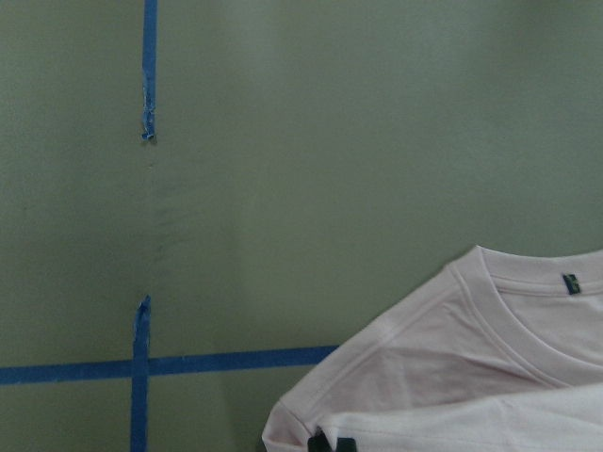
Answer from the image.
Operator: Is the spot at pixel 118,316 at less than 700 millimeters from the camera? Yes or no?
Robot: yes
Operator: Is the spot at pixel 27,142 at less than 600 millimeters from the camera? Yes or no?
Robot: yes
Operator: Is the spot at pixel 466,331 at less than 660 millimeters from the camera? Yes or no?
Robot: yes
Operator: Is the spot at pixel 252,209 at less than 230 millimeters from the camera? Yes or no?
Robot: no
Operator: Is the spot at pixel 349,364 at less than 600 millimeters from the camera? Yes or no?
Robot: yes
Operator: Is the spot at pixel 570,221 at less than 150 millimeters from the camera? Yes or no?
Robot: no
